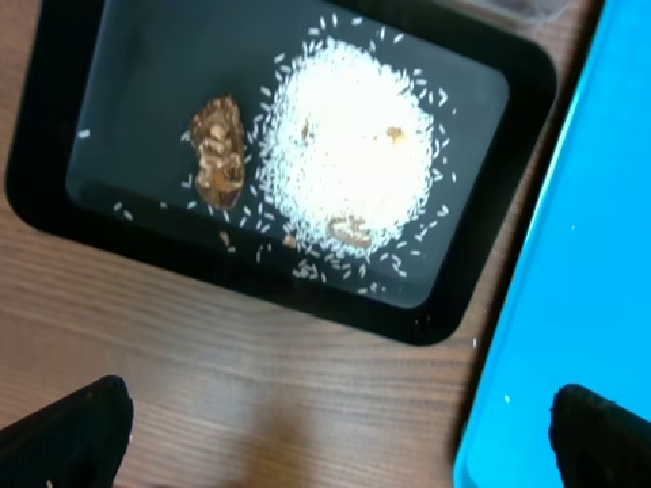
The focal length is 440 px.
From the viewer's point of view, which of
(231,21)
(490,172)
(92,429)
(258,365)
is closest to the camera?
(92,429)

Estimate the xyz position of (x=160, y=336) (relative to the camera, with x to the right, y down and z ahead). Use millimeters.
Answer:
(-113, 64, 307)

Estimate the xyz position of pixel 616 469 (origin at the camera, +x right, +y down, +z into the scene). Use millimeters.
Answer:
(50, 39, 73)

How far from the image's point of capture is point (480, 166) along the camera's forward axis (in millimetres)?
282

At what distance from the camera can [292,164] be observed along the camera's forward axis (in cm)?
27.7

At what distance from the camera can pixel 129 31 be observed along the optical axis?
0.261 metres

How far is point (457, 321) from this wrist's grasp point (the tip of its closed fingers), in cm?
19.2

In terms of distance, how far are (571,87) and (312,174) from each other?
17.4 cm

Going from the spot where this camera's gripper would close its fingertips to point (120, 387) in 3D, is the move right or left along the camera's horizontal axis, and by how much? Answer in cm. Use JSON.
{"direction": "left", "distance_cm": 4.7}

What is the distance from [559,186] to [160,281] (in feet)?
0.894

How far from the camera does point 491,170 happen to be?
0.280m

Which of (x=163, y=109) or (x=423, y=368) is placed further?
(x=423, y=368)

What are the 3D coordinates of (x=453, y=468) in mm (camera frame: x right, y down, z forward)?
(98, 172, 331)

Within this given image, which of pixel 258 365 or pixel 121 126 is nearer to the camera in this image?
pixel 121 126

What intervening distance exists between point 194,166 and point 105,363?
15.4 cm

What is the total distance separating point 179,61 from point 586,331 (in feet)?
1.075

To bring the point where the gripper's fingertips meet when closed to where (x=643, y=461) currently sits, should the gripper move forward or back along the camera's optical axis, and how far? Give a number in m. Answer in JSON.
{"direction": "back", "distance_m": 0.030}

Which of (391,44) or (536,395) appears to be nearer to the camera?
(391,44)

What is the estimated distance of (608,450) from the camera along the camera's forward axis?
0.242 ft

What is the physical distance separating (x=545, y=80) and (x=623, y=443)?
0.224 metres

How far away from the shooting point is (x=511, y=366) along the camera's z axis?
1.032ft

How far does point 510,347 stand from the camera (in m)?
0.311

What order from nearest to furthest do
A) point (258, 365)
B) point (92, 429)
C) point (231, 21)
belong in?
point (92, 429), point (231, 21), point (258, 365)

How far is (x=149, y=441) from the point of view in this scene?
1.069ft

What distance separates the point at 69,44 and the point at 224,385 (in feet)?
0.767

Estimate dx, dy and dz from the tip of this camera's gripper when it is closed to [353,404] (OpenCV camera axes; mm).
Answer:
(18, 84, 227)

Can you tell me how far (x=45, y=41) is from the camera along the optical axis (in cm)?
23.6
